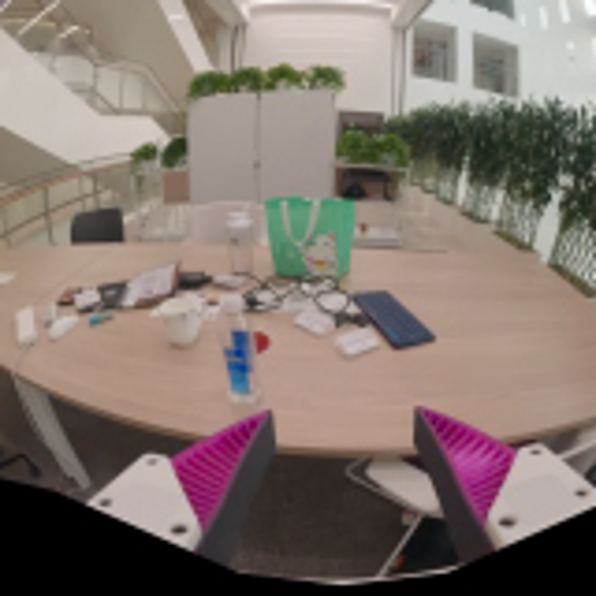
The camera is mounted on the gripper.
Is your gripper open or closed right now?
My gripper is open.
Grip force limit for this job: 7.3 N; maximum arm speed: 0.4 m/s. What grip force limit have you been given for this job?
7.3 N
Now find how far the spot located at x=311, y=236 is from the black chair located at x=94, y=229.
approx. 1.74 m
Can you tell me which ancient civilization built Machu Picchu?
Machu Picchu was built by the Inca civilization.
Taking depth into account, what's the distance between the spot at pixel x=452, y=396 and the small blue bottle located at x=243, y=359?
approx. 0.41 m
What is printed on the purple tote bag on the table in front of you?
The bag is green, with a pale cartoon-like print.
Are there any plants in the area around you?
Yes, there are green plants in the background.
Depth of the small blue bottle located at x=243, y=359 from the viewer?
approx. 0.55 m
